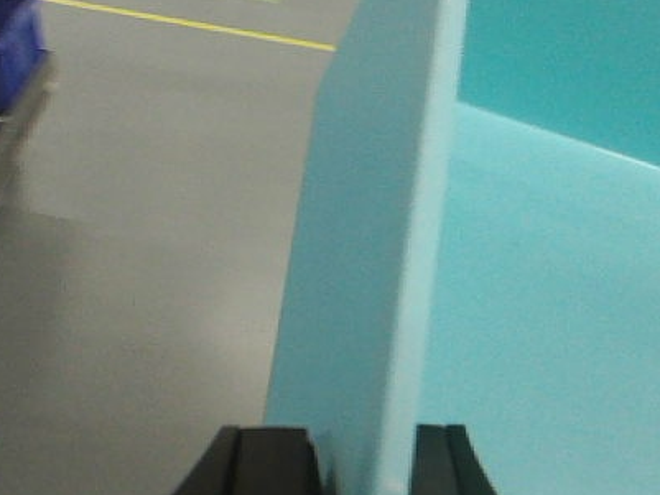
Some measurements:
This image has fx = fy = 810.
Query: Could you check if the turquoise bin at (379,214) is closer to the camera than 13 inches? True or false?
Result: true
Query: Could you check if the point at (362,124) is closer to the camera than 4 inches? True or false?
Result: false
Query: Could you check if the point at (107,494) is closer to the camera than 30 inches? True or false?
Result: false
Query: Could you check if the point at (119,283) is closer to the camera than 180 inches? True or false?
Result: true
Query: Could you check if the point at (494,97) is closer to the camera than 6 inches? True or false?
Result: false
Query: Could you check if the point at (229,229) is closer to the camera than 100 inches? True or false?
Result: true
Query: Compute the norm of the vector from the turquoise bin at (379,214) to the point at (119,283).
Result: 69 inches
